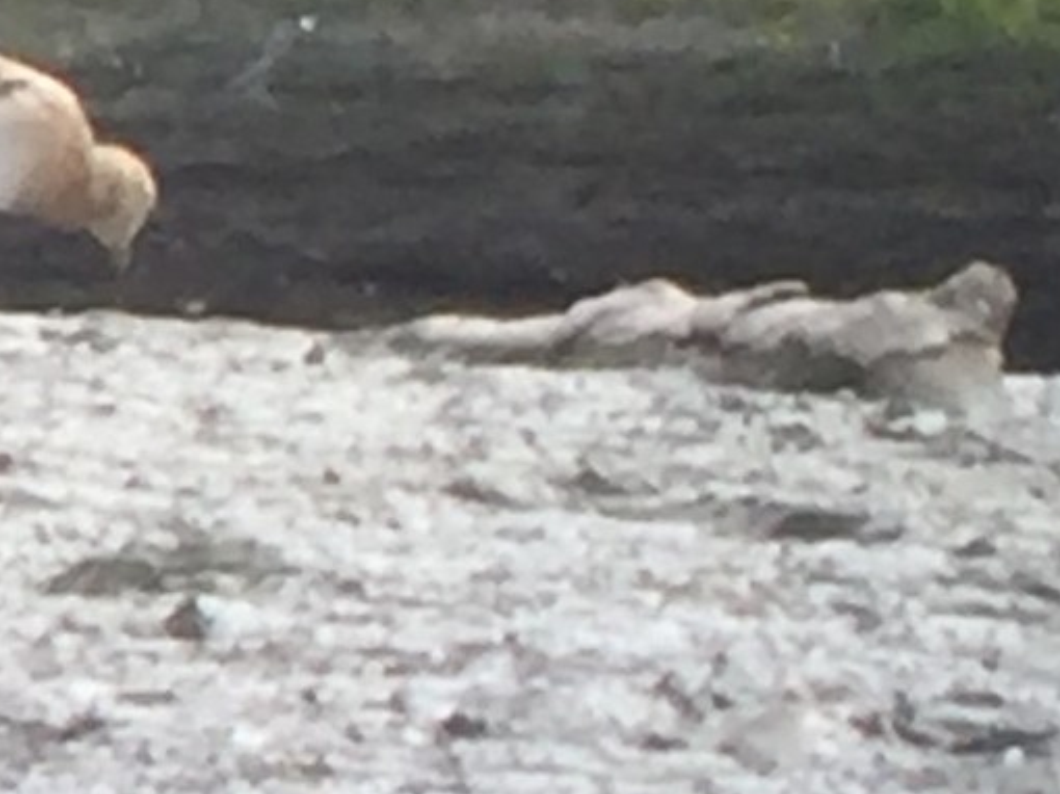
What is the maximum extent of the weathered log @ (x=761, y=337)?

~0.21 m

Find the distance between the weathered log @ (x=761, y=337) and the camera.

~1.66 m

